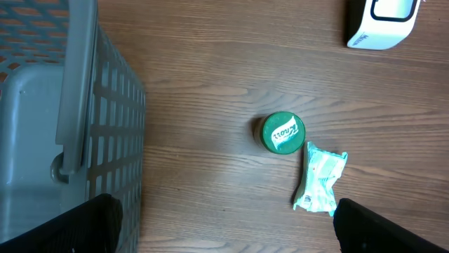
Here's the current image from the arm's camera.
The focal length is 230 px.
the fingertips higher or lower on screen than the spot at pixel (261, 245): higher
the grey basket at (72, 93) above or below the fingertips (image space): above
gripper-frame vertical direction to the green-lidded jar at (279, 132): down
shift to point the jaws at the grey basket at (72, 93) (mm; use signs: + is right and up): (-99, 26)
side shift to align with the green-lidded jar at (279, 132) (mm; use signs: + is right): 80
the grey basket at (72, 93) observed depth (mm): 148
